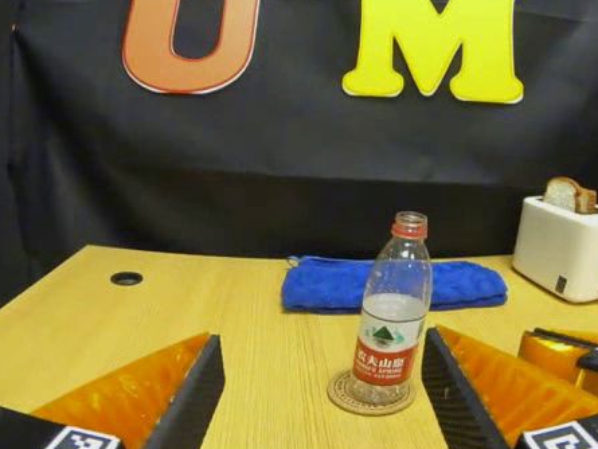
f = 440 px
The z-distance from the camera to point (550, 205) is 69 centimetres.
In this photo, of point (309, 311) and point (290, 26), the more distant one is point (290, 26).
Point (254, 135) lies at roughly 78 centimetres from the camera.
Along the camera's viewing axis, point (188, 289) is 65 centimetres out.
